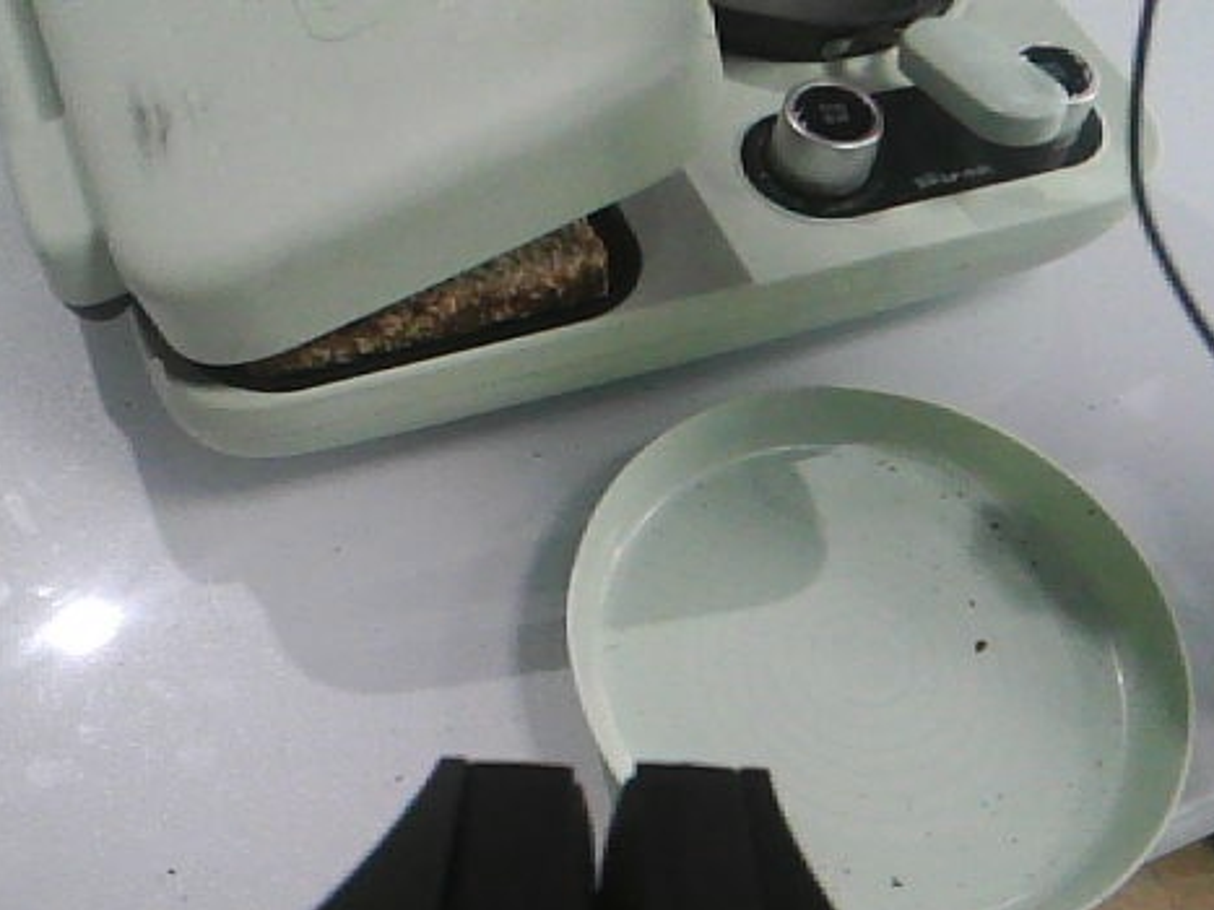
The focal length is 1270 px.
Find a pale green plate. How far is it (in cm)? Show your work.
Location: (848, 591)
Edge pixels: (620, 476), (1158, 836)
Size in the image = sqrt((1158 - 620)^2 + (836 - 476)^2) = 647 px
Actual size ≈ 18.2 cm
Distance = focal length * actual size / size in the image = 1270 * 18.2 / 647 = 35.7 cm
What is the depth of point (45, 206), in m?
0.334
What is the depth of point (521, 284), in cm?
35.9
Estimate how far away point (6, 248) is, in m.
0.435
